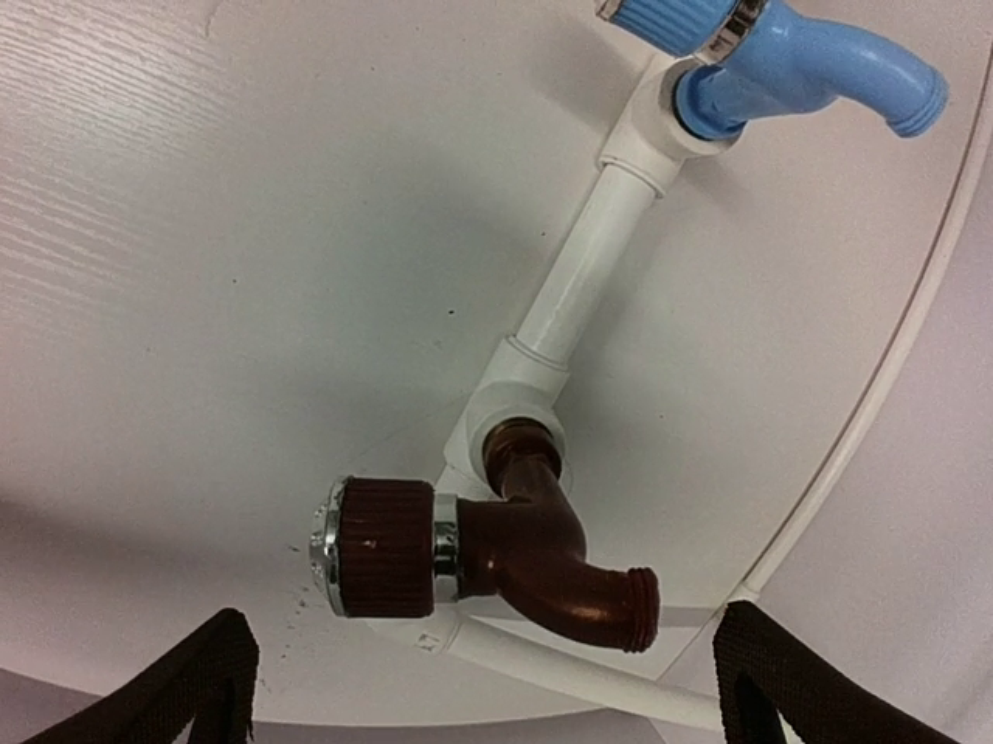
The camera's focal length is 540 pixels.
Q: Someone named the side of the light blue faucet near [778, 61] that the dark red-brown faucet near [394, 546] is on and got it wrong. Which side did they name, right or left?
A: right
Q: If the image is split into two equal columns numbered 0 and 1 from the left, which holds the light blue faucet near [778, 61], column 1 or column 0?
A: column 1
